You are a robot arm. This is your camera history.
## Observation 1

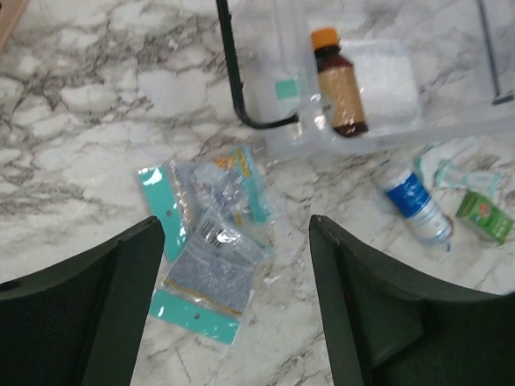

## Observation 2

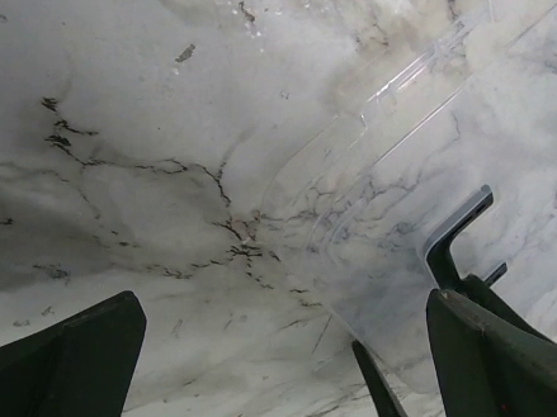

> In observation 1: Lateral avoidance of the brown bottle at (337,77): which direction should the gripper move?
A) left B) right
A
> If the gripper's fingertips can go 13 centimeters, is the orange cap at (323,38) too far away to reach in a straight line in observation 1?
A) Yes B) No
A
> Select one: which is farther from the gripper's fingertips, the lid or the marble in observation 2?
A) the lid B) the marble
A
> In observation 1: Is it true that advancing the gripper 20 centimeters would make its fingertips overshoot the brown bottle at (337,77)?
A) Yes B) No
A
